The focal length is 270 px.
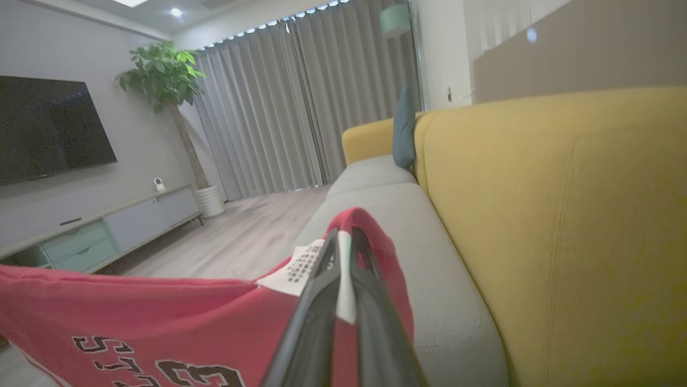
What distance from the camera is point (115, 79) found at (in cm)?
256.1

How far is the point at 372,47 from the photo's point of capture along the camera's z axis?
124.72 inches

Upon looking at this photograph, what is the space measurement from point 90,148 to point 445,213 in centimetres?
290.1

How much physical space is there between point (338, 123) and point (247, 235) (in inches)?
78.09

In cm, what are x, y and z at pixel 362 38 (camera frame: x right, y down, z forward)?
(22.4, -212.7, 315.4)

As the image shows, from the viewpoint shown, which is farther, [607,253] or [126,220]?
[126,220]

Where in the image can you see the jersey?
(134,317)

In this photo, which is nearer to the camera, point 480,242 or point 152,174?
point 480,242

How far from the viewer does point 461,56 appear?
1.493 meters

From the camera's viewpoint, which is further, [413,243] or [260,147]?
[260,147]

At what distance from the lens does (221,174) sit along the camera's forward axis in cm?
401.6

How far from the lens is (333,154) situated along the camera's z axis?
3.666 metres

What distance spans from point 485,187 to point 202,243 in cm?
246.5

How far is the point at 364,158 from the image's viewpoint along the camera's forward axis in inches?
107.89

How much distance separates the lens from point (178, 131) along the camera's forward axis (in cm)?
306.2

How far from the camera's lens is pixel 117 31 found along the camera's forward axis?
2634mm

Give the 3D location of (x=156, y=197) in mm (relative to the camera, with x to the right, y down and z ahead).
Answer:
(-1765, -167, 2461)

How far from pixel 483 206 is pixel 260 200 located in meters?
3.505
